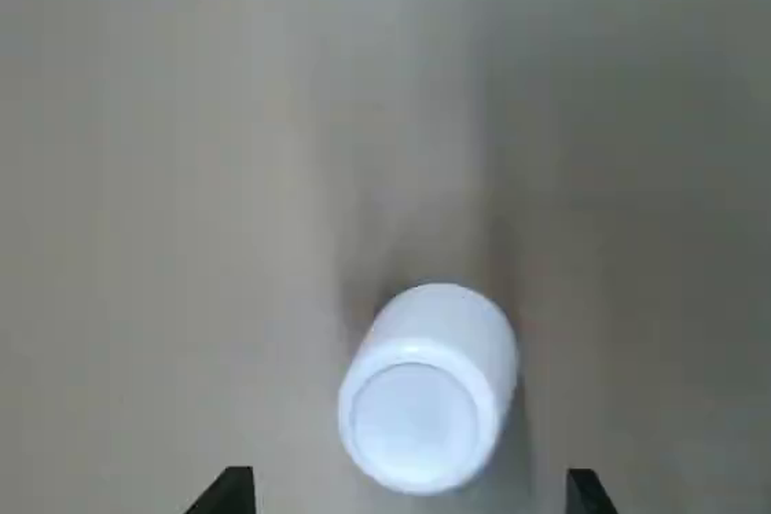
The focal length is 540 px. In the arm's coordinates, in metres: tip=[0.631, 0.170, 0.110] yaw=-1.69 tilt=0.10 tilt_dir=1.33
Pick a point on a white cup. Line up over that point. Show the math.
White cup: at (426, 393)
Going straight down, the gripper lands at: (427, 444)
Offset right in the image ≈ 0.000 m
Offset up in the image ≈ 0.018 m
Image right, in the arm's axes = (cos(yaw), sin(yaw)) = (cos(-1.69), sin(-1.69)) = (-0.119, -0.993)
Image up, in the arm's axes = (-sin(yaw), cos(yaw)) = (0.993, -0.119)
Move = offset right * image right + offset up * image up = 0.000 * (-0.119, -0.993) + 0.018 * (0.993, -0.119) = (0.018, -0.002) m
Goal = tip + move = (0.631, 0.170) + (0.018, -0.002) = (0.649, 0.168) m
Distance to move = sqrt(0.018^2 + (-0.002)^2) = 0.018 m
Lined up already (within 0.02 m)? 0.018 < 0.02, so yes
